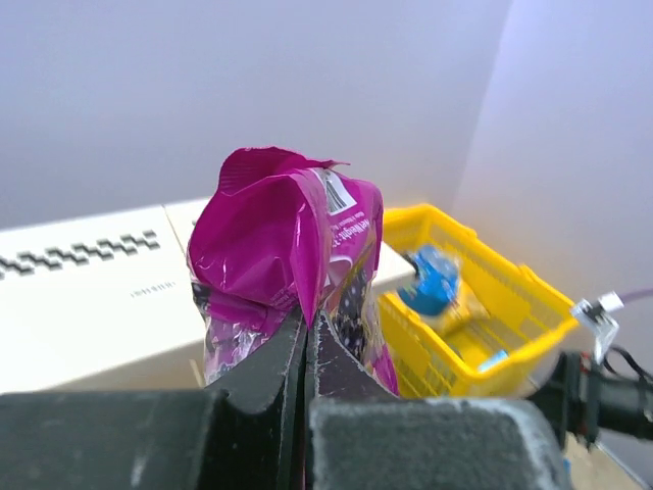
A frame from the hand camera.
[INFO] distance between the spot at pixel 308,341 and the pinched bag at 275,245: 0.044 m
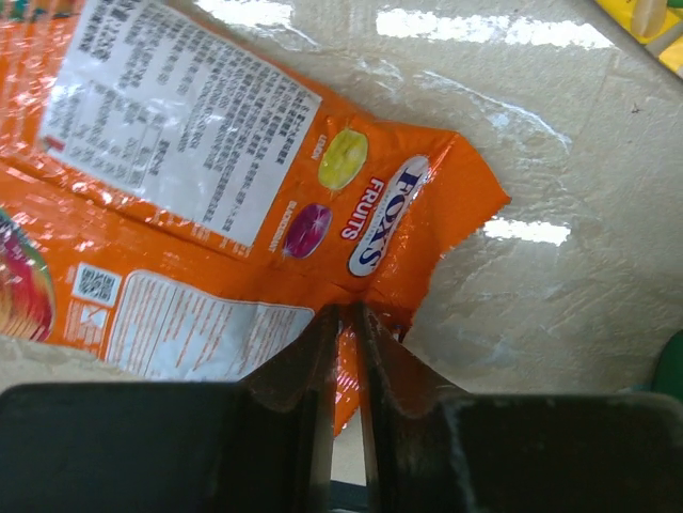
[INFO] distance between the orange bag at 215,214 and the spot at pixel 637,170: 0.126 m
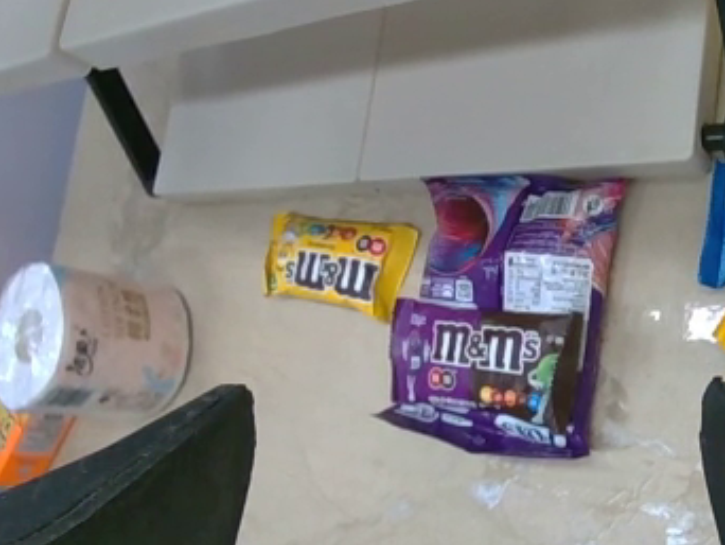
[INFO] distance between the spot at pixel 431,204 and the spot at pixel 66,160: 0.500 m
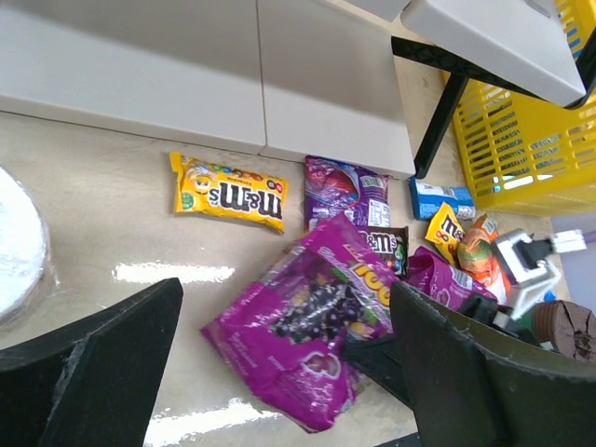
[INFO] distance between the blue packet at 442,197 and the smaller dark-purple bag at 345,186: 0.191 m
